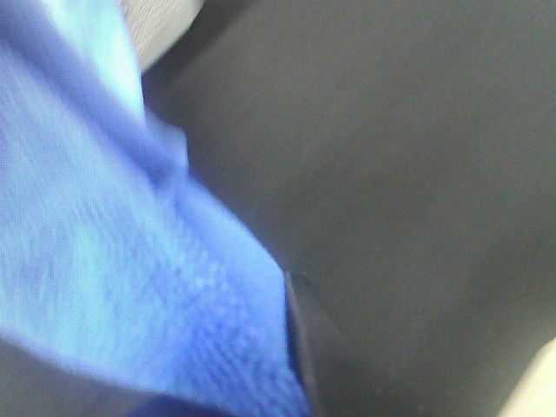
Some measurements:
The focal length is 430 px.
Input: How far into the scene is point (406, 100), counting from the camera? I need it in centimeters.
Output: About 60.2 cm.
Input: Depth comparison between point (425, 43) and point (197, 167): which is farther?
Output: I'd go with point (425, 43).
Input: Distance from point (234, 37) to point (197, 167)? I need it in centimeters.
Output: About 21.1 cm apart.
